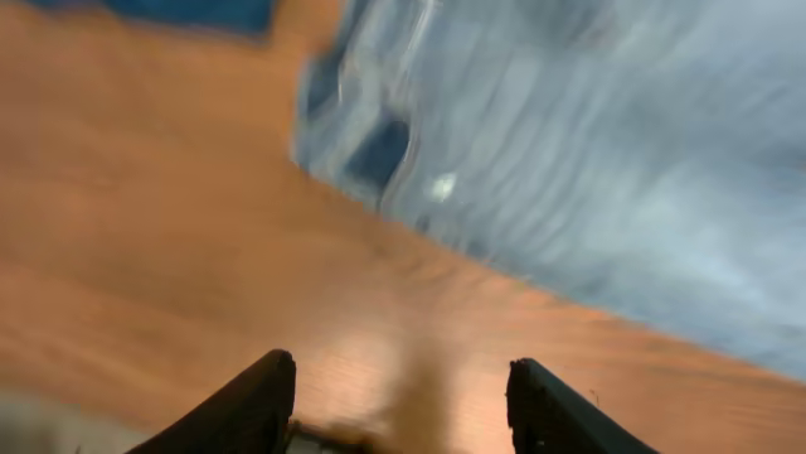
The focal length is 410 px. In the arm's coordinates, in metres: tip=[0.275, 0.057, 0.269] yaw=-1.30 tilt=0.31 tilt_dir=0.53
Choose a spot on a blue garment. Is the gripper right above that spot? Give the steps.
Blue garment: at (572, 133)
Going straight down, the gripper lands at: (430, 219)
Error right in the image: about 0.118 m
Error up in the image: about 0.075 m
Image right, in the arm's axes = (cos(yaw), sin(yaw)) = (cos(-1.30), sin(-1.30)) = (0.267, -0.964)
Image up, in the arm's axes = (-sin(yaw), cos(yaw)) = (0.964, 0.267)
Move = error right * image right + error up * image up = 0.118 * (0.267, -0.964) + 0.075 * (0.964, 0.267) = (0.104, -0.094) m
Target = tip + move = (0.275, 0.057) + (0.104, -0.094) = (0.379, -0.037) m
Distance to move = sqrt(0.104^2 + (-0.094)^2) = 0.140 m
Lined up (within 0.02 m)? 0.140 >= 0.02, so no
